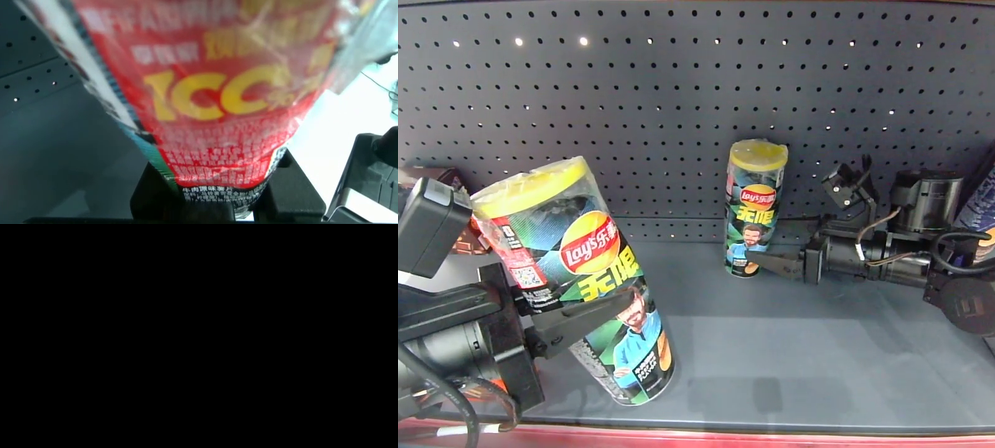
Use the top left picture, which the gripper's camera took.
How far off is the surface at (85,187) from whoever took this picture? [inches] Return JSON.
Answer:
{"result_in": 9.7}
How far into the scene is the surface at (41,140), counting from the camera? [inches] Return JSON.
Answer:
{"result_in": 10.6}
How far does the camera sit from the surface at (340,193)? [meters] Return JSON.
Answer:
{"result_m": 0.377}
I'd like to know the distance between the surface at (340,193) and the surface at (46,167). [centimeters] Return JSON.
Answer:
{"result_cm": 47.5}
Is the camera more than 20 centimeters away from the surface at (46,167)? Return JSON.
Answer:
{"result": true}
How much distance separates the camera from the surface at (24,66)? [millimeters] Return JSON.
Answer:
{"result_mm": 264}
